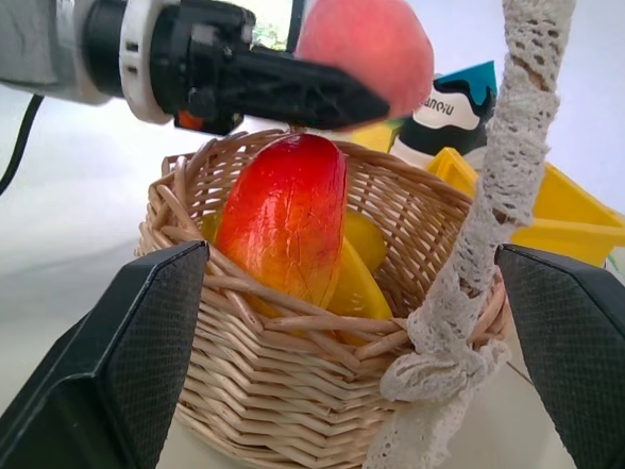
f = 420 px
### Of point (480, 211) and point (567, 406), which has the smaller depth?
Point (567, 406).

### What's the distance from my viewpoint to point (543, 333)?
Roughly 8.2 cm.

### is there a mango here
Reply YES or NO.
YES.

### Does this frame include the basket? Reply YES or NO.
YES.

